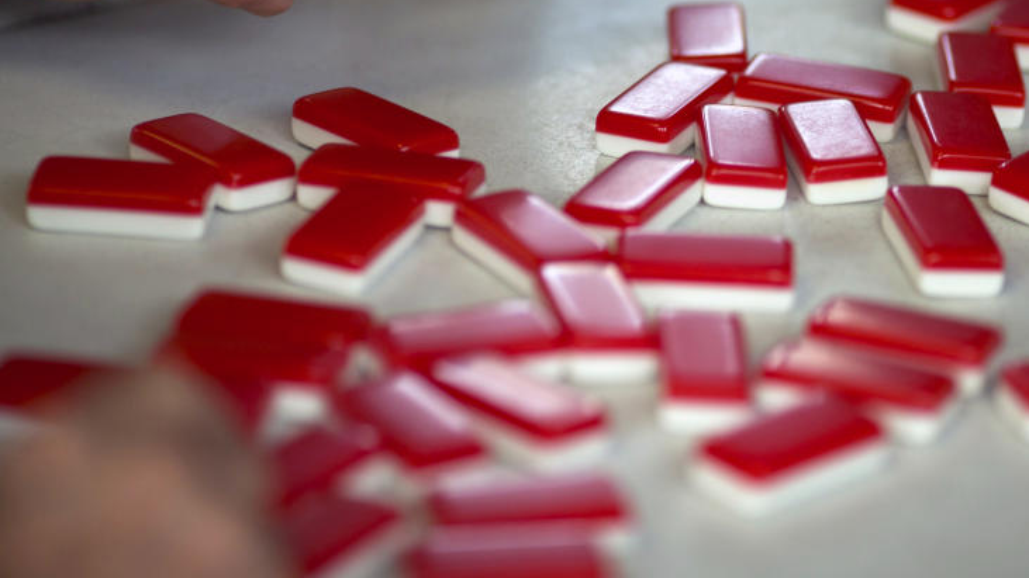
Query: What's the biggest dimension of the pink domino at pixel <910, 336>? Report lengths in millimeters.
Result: approx. 47 mm
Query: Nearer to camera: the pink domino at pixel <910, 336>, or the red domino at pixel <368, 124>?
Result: the pink domino
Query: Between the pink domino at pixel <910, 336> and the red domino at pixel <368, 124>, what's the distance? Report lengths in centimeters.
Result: approx. 18.8 cm
